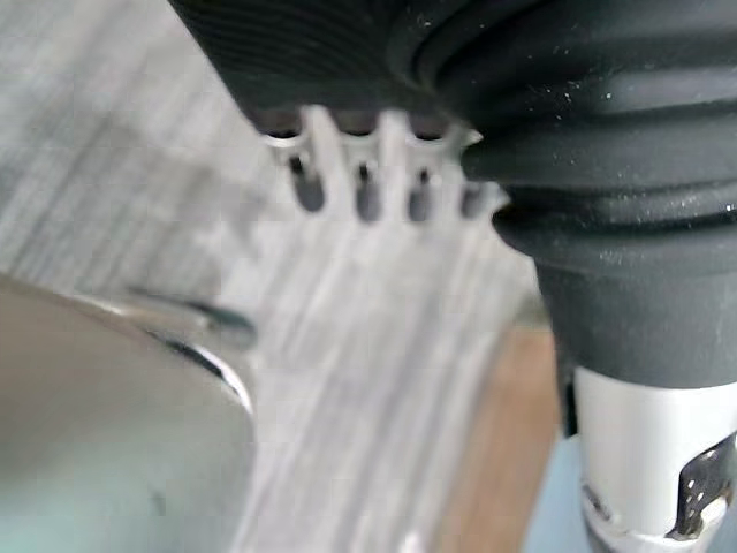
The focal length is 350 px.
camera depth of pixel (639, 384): 0.06m
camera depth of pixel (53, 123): 0.41m
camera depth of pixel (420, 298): 0.65m
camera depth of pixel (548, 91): 0.05m
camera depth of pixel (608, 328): 0.06m
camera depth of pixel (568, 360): 0.07m
